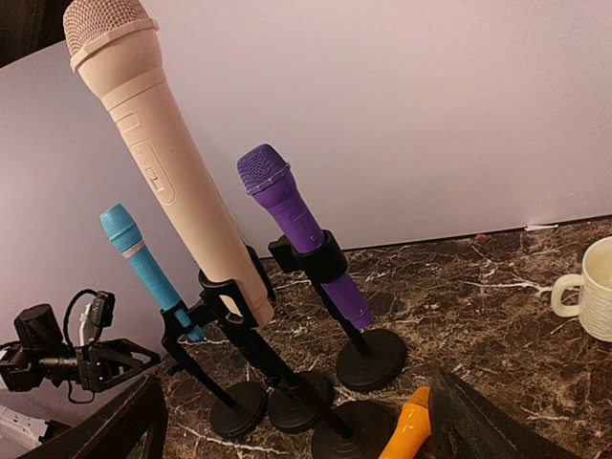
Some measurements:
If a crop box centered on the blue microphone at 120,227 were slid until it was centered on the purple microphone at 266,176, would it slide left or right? right
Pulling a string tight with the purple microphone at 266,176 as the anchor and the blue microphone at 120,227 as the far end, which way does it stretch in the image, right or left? left
